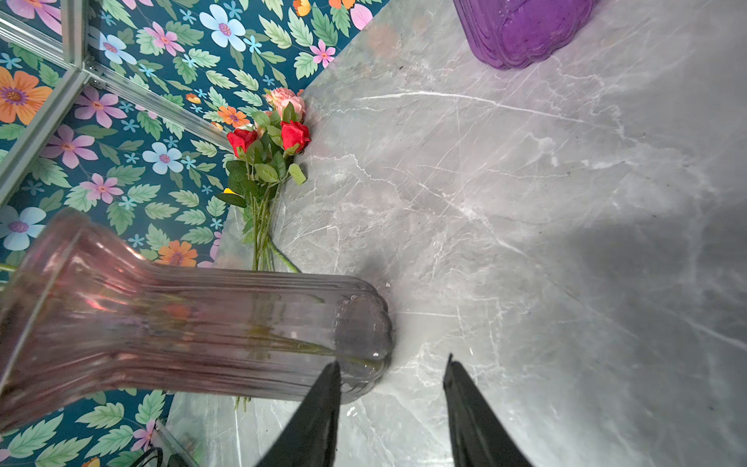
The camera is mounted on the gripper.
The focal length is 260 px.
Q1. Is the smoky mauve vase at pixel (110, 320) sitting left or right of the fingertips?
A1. left

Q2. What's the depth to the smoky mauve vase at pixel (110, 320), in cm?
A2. ~11.9cm

